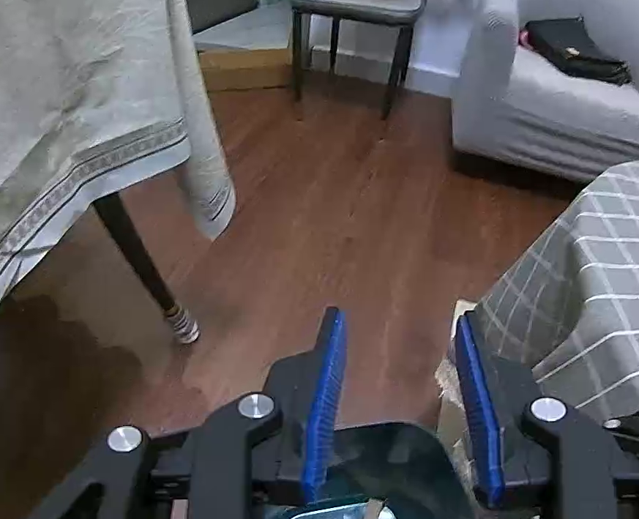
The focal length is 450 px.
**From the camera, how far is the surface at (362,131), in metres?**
1.466

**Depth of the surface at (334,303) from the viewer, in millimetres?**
944

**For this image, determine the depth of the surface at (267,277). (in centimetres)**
98.8

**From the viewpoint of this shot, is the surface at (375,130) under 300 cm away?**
Yes

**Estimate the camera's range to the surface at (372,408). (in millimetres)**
772

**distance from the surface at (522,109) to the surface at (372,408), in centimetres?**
83.6

